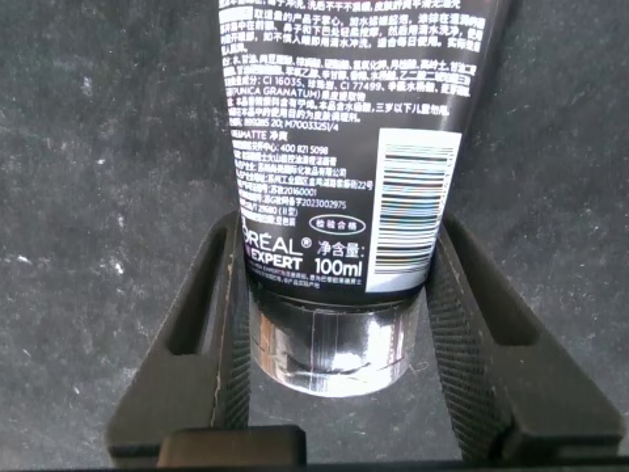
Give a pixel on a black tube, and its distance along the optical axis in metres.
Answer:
(337,144), 0.083 metres

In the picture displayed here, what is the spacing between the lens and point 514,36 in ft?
0.328

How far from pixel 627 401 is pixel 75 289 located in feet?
0.661

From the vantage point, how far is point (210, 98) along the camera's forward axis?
0.375 ft

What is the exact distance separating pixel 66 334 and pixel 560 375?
6.71 inches

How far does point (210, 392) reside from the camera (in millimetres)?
68

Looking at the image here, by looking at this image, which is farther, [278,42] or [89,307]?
[89,307]

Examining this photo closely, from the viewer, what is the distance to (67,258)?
145mm

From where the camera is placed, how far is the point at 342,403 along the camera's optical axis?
0.168 metres

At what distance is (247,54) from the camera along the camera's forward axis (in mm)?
83

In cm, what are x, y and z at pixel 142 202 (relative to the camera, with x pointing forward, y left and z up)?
(13.1, 5.4, 1.1)

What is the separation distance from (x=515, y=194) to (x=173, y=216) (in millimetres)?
102

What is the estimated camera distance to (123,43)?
0.351ft

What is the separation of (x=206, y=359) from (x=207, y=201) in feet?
0.223

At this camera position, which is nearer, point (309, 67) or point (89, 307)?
point (309, 67)

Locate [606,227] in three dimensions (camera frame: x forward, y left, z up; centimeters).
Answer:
(12.2, -8.2, 0.2)

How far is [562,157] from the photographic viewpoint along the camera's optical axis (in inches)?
4.47

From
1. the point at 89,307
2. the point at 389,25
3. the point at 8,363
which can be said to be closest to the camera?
the point at 389,25
